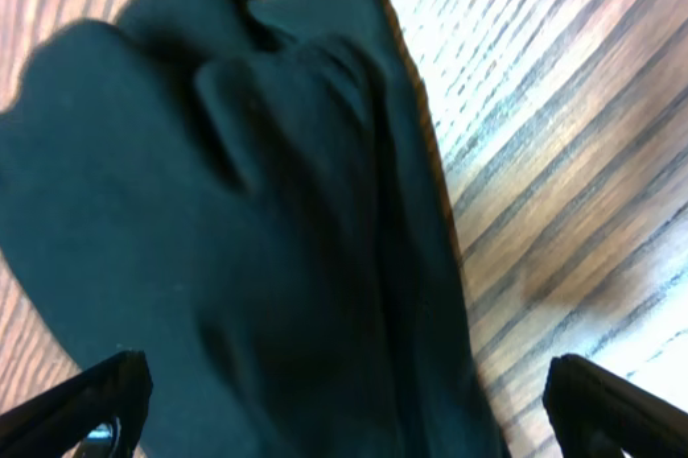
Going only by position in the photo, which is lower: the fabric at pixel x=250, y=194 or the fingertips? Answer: the fingertips
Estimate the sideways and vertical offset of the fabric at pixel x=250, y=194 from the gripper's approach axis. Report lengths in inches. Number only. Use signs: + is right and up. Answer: -1.0, 1.2
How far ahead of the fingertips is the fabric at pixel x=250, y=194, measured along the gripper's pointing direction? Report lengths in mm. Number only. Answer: 29
